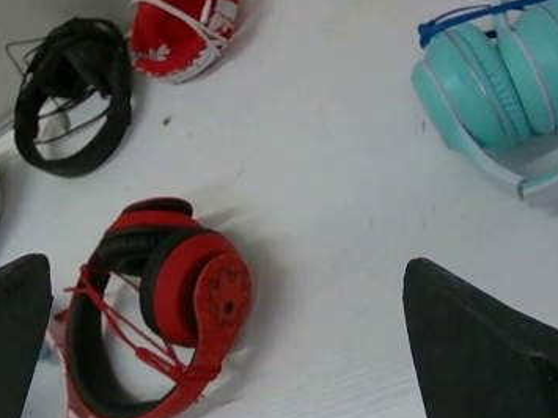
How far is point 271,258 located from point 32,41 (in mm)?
462

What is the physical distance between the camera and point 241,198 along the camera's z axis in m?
0.537

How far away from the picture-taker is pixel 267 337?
1.546 feet

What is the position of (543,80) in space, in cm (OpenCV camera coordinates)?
(15.1, -7.3, 35.8)

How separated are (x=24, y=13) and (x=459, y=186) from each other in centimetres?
55.1

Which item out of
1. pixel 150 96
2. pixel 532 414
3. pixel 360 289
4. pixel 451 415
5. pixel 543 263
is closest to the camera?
pixel 532 414

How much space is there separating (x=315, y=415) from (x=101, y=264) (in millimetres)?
201

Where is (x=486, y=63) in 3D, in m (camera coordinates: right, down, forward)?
(0.124, -0.087, 0.373)

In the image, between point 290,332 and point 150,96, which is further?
point 150,96

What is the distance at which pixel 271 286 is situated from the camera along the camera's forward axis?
487 mm

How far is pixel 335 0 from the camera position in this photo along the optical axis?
0.566 m

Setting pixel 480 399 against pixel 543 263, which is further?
pixel 543 263

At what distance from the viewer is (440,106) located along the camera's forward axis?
39.0 cm

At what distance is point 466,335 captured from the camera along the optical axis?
0.110 meters

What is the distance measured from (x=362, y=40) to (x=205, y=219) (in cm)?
20.8

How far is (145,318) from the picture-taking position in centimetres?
42.3

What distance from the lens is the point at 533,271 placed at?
0.388 meters

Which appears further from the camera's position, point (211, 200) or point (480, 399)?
point (211, 200)

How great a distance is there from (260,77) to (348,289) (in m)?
0.234

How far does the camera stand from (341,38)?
54.4 cm

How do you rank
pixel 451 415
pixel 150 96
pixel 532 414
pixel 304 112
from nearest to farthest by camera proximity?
pixel 532 414, pixel 451 415, pixel 304 112, pixel 150 96

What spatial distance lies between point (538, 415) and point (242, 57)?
1.816 feet

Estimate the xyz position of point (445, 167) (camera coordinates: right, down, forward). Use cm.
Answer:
(11.8, -3.0, 44.6)
